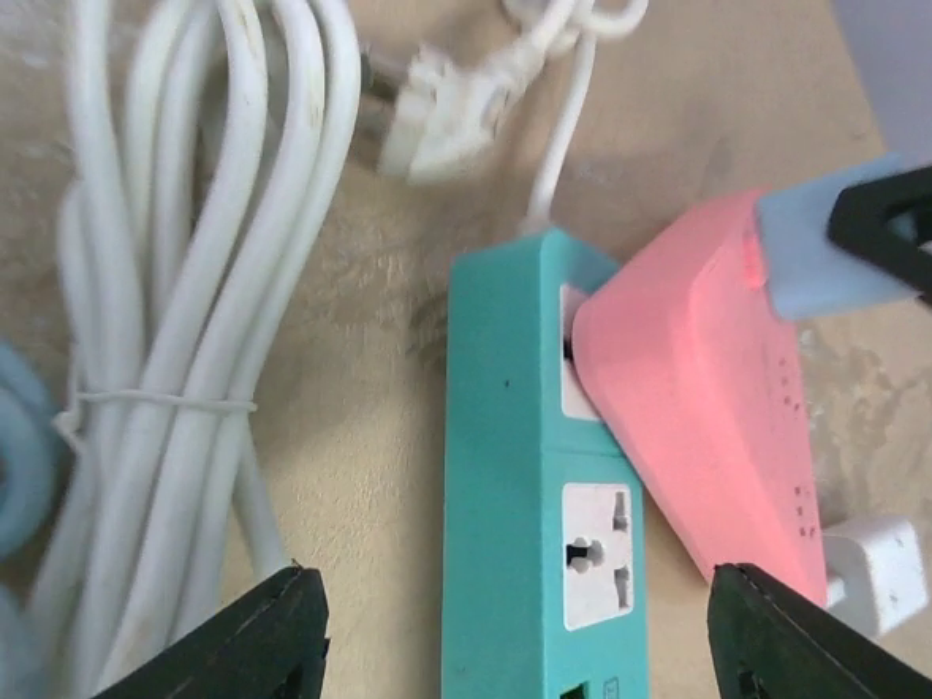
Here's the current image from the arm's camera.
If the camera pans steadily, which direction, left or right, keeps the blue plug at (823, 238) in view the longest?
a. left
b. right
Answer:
b. right
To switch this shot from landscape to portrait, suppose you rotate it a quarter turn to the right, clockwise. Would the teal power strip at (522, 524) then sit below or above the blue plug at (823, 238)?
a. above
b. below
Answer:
a. above
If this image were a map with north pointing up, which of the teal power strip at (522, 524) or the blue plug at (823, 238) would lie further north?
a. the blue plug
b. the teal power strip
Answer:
a. the blue plug
